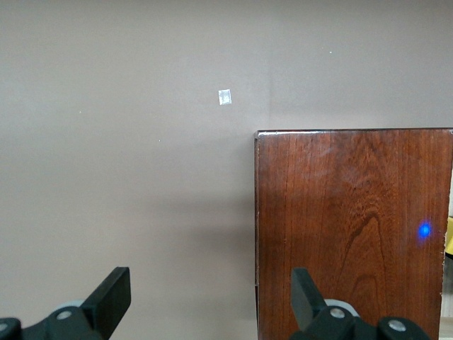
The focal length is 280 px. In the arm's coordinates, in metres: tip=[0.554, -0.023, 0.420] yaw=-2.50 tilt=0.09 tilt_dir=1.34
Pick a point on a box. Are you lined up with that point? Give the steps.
Box: pixel (354, 227)
Spot straight below the gripper: (238, 172)
Offset right in the image: about 0.167 m
Offset up in the image: about -0.046 m
Image right, in the arm's axes = (cos(yaw), sin(yaw)) = (cos(-2.50), sin(-2.50)) = (-0.801, -0.598)
Image up, in the arm's axes = (-sin(yaw), cos(yaw)) = (0.598, -0.801)
Move = offset right * image right + offset up * image up = 0.167 * (-0.801, -0.598) + (-0.046) * (0.598, -0.801) = (-0.161, -0.063) m
New position = tip + move = (0.554, -0.023) + (-0.161, -0.063) = (0.393, -0.086) m
Distance to move = sqrt((-0.161)^2 + (-0.063)^2) = 0.173 m
Lined up (within 0.02 m)? 0.173 >= 0.02, so no
